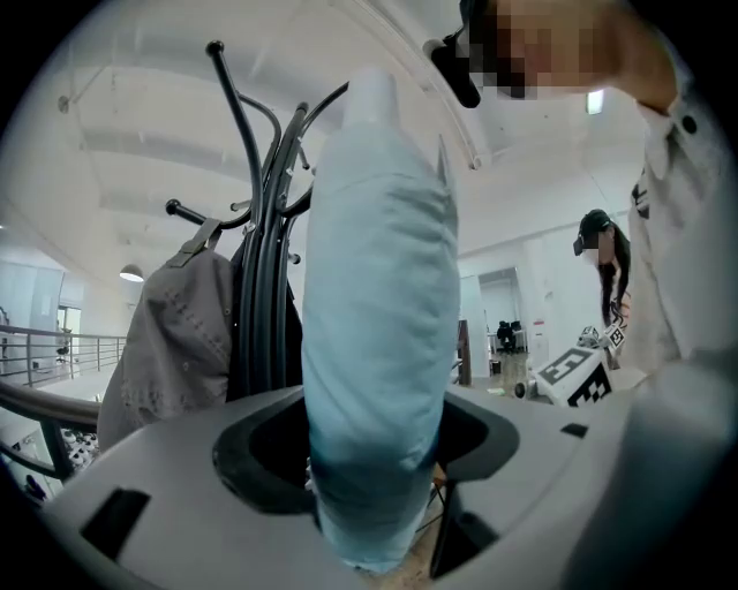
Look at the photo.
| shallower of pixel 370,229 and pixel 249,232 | Pixel 370,229. |
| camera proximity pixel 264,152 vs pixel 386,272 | Pixel 386,272. |
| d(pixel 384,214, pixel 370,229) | 0.3 in. |
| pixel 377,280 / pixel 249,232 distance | 8.8 in. |
